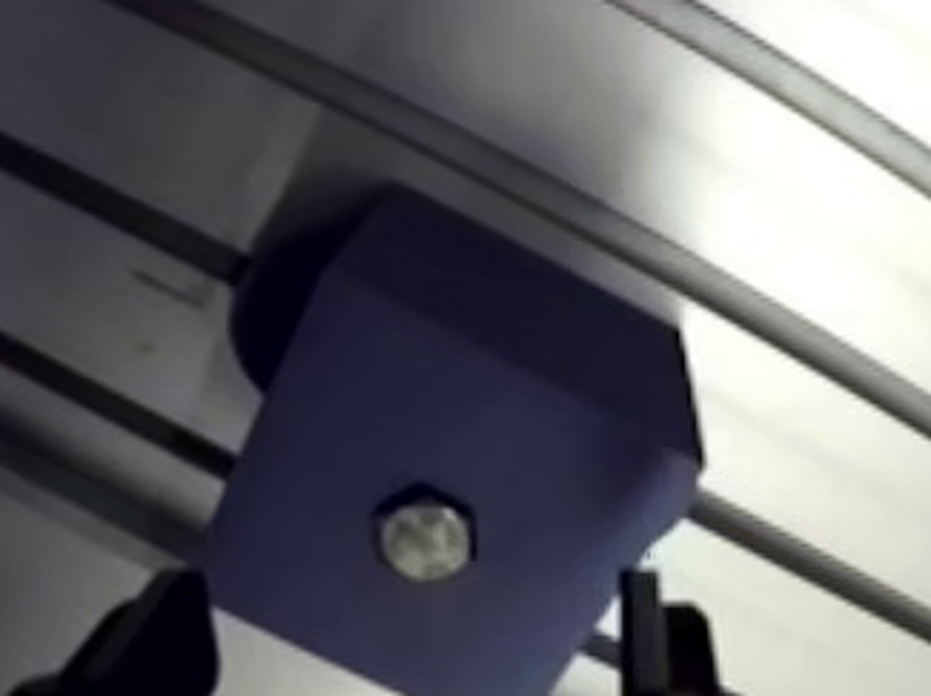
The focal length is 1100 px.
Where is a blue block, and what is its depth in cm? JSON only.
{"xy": [471, 376], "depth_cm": 18.6}
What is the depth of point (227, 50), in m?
0.23
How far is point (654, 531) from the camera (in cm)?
19.9
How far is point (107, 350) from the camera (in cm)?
25.6
